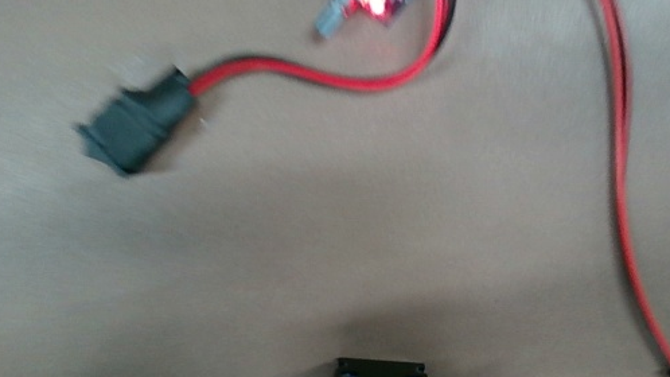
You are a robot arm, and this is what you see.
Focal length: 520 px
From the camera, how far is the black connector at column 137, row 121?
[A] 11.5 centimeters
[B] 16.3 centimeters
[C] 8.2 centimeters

B

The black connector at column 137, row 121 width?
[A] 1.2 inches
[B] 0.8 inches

B

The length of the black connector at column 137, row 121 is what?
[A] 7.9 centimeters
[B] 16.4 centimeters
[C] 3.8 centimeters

C

